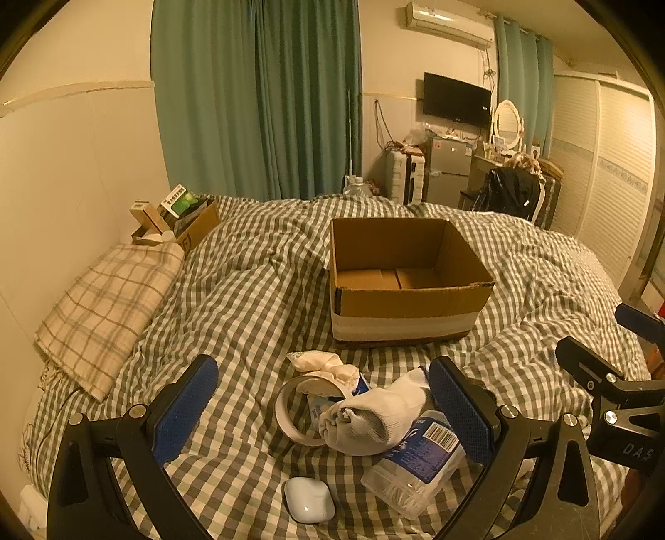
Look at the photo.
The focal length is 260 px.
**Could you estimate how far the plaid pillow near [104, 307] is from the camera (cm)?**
approx. 36.8cm

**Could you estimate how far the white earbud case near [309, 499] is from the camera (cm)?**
approx. 16.6cm

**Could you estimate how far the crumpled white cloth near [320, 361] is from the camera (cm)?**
approx. 30.0cm

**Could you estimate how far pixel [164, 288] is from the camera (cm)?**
approx. 43.9cm

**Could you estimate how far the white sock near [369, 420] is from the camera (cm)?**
approx. 17.0cm

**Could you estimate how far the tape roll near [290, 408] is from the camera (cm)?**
approx. 28.0cm

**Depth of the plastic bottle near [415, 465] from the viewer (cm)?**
approx. 14.9cm

